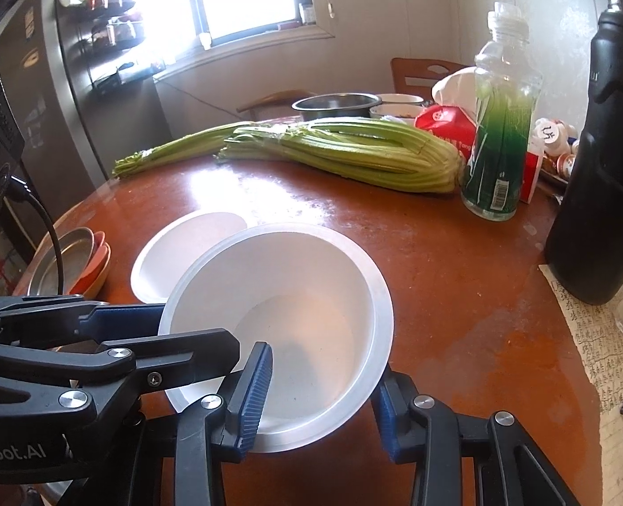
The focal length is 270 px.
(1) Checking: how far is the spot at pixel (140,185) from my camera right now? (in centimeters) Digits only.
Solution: 48.6
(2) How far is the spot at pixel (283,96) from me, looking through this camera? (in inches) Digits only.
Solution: 44.9
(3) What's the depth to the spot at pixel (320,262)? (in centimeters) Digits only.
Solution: 13.9
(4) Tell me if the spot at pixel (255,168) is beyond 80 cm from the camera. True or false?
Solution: False
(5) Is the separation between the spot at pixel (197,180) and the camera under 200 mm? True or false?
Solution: False
